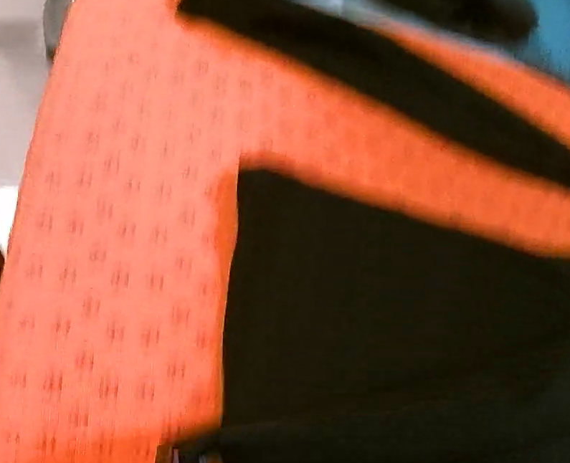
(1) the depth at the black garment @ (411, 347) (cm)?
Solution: 28.2 cm
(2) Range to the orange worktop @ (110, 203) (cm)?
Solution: 27.6 cm
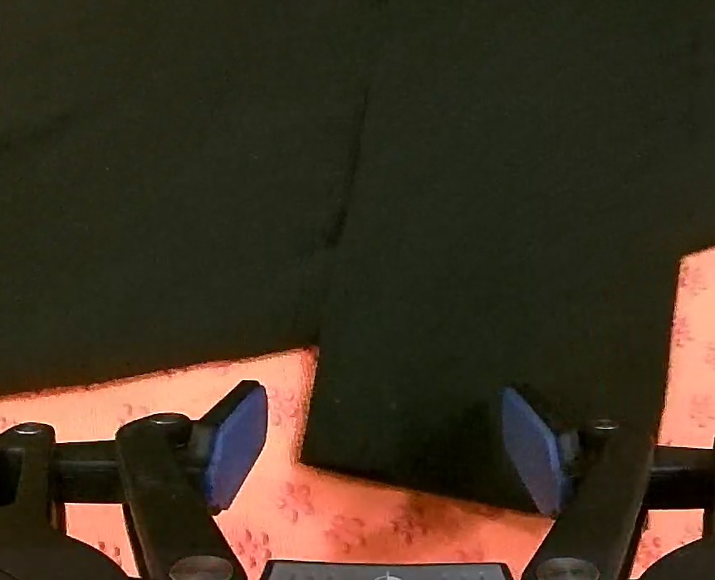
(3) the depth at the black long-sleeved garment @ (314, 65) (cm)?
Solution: 20.8 cm
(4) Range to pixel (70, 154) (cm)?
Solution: 19.3 cm
